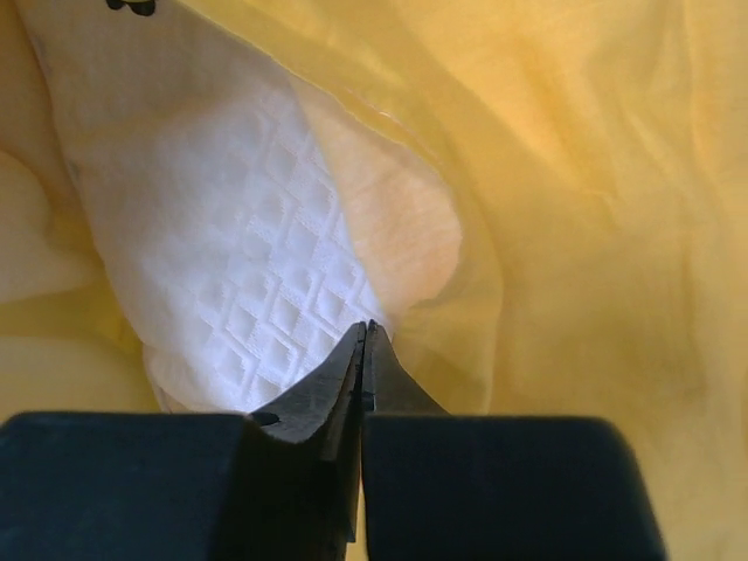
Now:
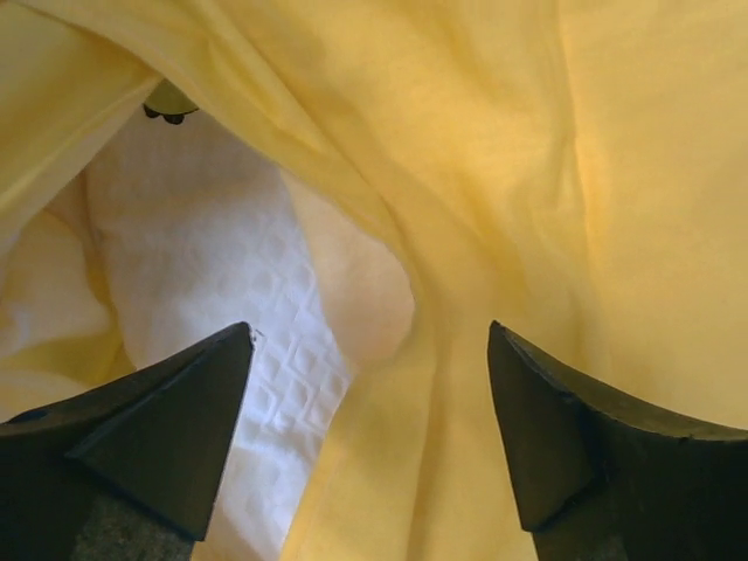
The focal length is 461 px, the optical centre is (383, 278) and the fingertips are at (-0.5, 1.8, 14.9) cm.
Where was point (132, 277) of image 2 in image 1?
[114, 215]
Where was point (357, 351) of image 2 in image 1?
[395, 288]
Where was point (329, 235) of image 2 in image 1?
[349, 140]
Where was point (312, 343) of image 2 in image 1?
[338, 282]
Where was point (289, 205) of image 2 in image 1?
[295, 104]
